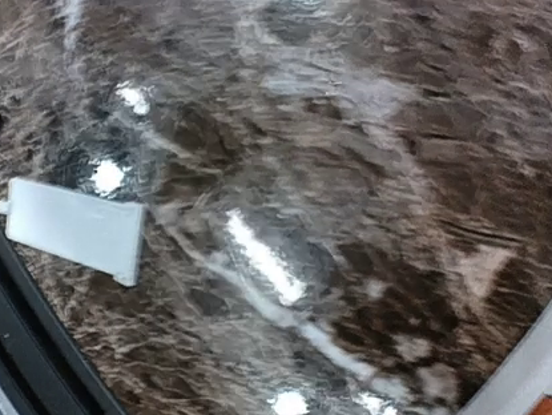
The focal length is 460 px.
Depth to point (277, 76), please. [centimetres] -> 12.3
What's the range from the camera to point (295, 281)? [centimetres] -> 12.6
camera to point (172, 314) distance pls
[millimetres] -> 138
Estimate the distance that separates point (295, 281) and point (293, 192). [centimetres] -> 2.5
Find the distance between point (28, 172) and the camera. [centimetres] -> 15.0
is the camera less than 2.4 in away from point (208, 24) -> no
